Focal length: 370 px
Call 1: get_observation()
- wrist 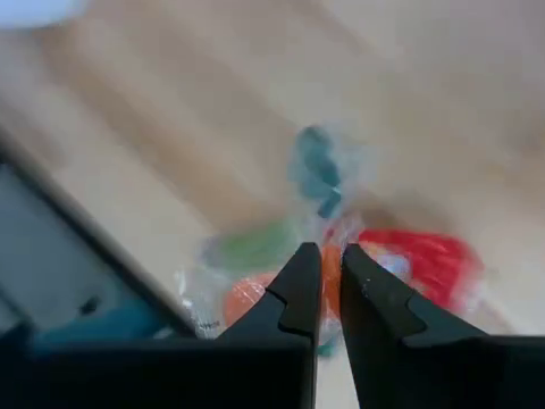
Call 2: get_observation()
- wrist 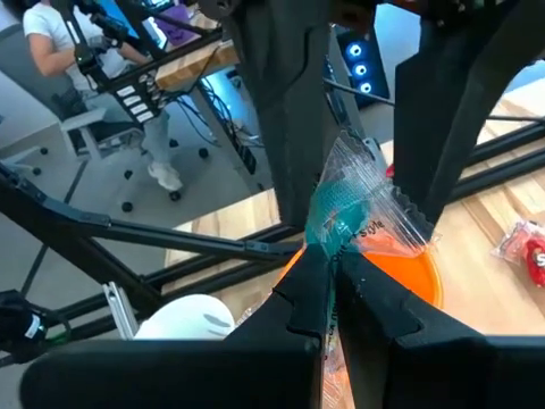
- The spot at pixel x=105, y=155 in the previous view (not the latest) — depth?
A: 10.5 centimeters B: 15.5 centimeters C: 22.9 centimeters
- C
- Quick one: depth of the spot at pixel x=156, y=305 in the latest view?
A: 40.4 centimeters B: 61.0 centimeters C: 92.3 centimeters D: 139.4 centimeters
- B
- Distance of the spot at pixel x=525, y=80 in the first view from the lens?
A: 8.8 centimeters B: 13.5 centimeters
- B
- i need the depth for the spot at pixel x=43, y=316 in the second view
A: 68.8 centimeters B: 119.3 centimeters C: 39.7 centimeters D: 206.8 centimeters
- A
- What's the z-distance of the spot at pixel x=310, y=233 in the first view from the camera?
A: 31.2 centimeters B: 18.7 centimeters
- B
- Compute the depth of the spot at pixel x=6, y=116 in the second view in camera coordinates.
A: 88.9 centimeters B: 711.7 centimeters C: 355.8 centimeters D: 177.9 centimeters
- C
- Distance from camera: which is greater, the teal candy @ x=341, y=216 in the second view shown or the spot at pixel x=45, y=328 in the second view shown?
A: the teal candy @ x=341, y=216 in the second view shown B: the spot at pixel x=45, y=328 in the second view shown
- B
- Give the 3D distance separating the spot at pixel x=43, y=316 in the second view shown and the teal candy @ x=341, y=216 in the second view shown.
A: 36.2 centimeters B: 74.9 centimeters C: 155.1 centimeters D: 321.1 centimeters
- B
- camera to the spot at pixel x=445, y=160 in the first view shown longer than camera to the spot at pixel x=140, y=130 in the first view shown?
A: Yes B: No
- B
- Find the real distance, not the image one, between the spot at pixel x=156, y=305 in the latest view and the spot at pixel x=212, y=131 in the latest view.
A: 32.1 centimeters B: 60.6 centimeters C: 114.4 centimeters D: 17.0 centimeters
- C
